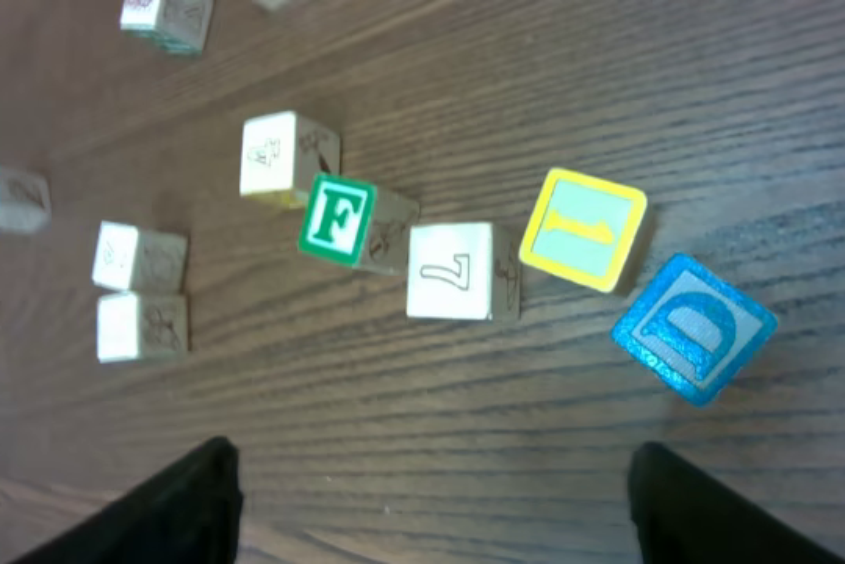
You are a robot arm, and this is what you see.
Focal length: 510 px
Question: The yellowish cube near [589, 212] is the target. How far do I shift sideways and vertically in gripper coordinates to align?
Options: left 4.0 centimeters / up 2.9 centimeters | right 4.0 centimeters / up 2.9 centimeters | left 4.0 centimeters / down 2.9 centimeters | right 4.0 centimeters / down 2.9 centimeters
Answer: right 4.0 centimeters / up 2.9 centimeters

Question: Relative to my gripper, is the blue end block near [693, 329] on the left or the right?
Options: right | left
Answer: right

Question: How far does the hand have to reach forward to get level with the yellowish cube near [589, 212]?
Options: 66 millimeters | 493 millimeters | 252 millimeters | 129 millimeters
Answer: 66 millimeters

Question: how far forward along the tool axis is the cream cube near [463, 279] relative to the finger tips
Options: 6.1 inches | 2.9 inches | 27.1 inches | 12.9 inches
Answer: 2.9 inches

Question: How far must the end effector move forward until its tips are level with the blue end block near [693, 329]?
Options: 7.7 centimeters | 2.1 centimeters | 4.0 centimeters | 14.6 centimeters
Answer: 4.0 centimeters

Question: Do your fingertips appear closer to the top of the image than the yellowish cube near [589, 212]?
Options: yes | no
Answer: no

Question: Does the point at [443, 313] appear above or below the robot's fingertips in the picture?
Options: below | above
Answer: above

